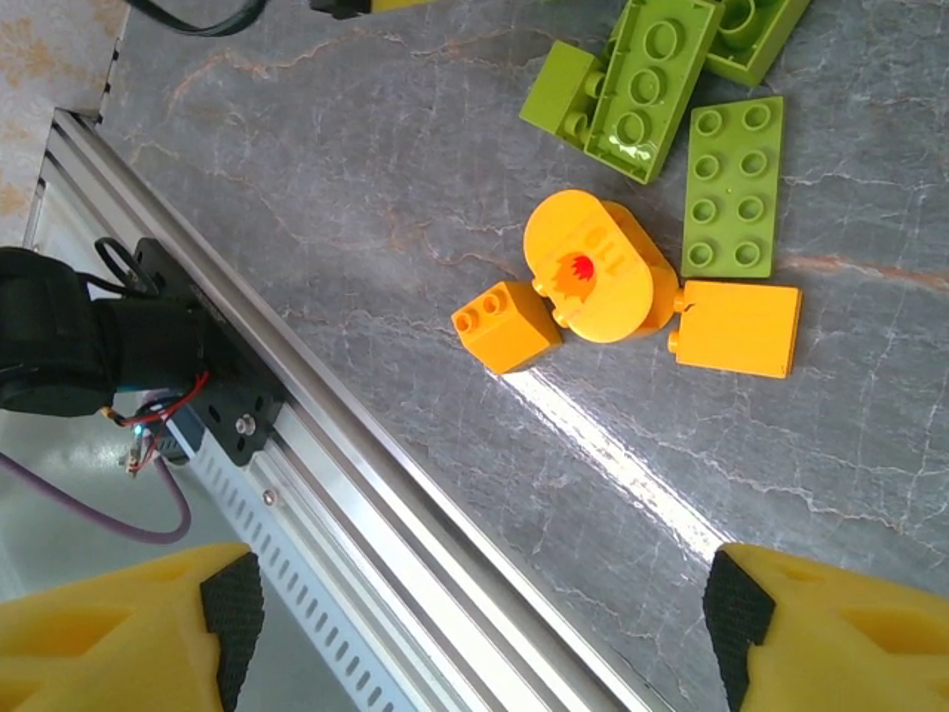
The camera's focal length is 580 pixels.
If the picture were rotated 270 degrees clockwise, would the small orange brick at pixel (507, 325) appear below or above the aluminium rail at pixel (319, 453)?
Answer: above
Drawing a vertical line through the aluminium rail at pixel (319, 453), how many of the small orange brick at pixel (507, 325) and the aluminium rail at pixel (319, 453) lie strictly to its right in the picture: one or none?
Answer: one
